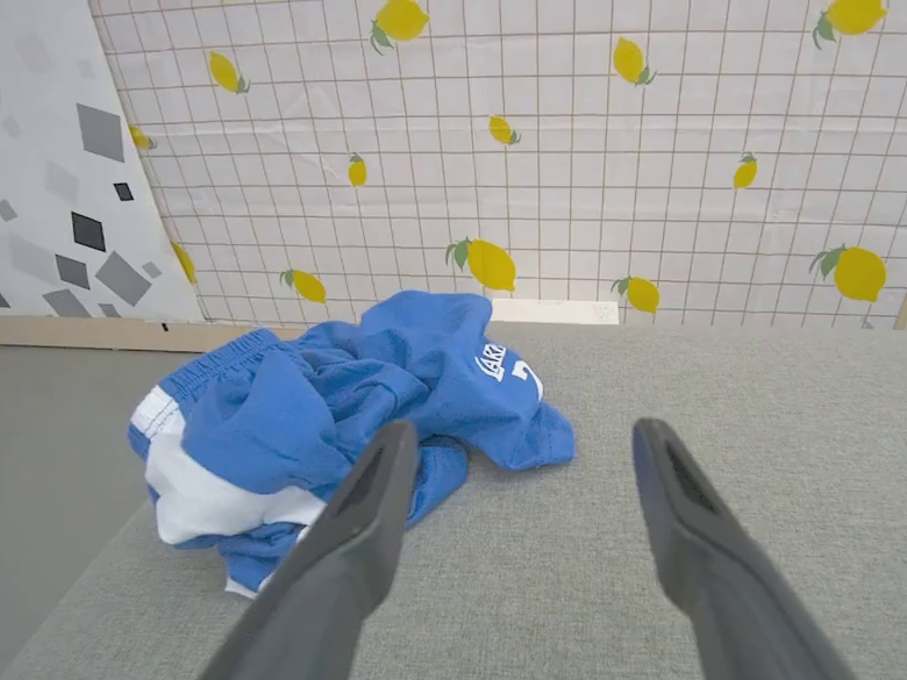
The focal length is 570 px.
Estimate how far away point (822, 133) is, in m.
0.776
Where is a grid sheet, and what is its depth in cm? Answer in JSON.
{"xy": [485, 147], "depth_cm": 84.7}
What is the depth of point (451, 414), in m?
0.301
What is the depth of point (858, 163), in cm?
79.1
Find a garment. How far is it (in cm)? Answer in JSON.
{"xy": [257, 422], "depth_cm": 24.1}
